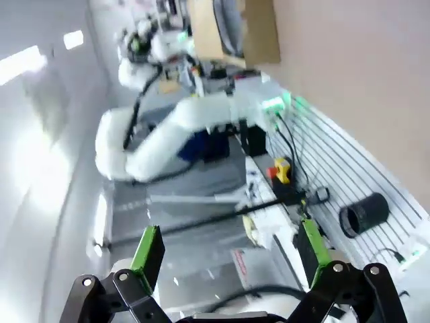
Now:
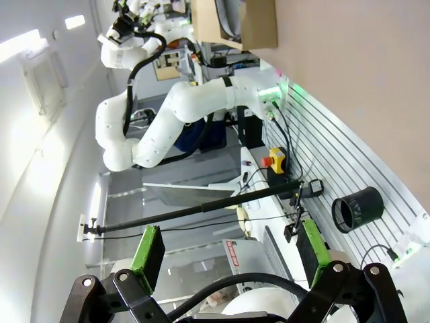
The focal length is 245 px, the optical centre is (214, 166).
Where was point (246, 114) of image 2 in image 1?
[248, 125]
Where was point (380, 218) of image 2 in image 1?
[386, 222]
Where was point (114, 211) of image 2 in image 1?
[120, 225]
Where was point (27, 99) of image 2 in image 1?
[29, 118]
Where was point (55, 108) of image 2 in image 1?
[57, 125]
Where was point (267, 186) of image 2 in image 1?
[273, 195]
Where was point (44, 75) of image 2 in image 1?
[45, 91]
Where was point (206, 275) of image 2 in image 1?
[213, 283]
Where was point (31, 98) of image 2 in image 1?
[34, 117]
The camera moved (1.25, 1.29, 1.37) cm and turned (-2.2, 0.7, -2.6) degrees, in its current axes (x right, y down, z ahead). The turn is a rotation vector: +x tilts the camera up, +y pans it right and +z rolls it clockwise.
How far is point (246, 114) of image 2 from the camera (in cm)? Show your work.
In image 1: (248, 125)
Lens distortion: small
Without the rotation = (248, 125) rotated by (2.2, -0.7, 2.6) degrees = (247, 117)
Disparity in y = 117 − 114 = 3 px, too small to triangulate
Depth ≈ 217.0 cm
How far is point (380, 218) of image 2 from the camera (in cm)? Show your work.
In image 1: (386, 222)
Lens distortion: too large to triangulate
Depth ≈ 46.0 cm
